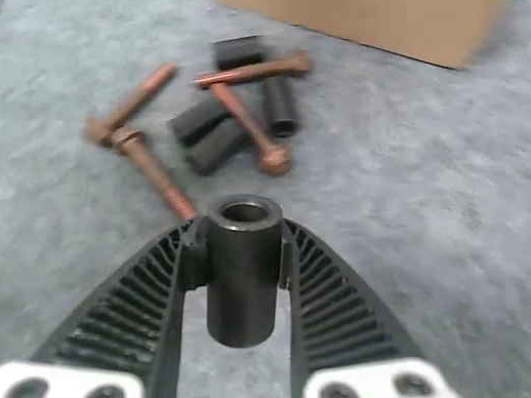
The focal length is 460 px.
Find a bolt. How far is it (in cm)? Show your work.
Location: (296, 65)
Edge pixels: (201, 87), (309, 61)
Size in the image = sqrt((309 - 201)^2 + (87 - 61)^2) = 111 px
True size: about 7.1 cm
Distance = focal length * true size / size in the image = 460 * 7.1 / 111 = 29.4 cm
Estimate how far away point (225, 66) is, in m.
0.302
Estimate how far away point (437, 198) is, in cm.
26.0
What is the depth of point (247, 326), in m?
0.127
